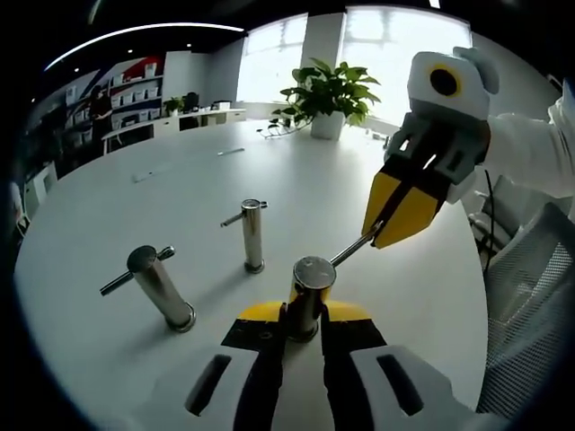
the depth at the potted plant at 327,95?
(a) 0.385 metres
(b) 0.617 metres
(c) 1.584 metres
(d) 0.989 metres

(b) 0.617 metres

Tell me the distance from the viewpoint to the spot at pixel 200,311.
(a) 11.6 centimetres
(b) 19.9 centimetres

(a) 11.6 centimetres

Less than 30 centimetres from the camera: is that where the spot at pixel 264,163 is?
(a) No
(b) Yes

(a) No

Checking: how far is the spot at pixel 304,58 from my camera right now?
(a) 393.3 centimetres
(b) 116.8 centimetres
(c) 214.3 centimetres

(c) 214.3 centimetres

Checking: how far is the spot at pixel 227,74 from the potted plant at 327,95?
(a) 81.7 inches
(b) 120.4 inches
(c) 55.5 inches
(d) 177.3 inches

(d) 177.3 inches

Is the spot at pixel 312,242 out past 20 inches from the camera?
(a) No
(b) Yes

(a) No

